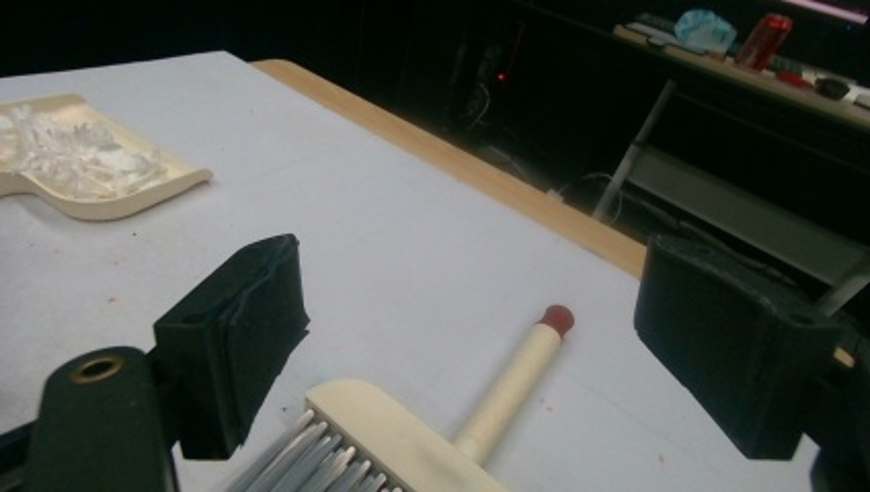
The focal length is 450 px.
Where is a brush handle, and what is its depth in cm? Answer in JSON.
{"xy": [479, 435], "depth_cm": 23.5}
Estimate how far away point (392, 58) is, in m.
1.58
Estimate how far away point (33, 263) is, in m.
0.28
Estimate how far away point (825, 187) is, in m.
1.30
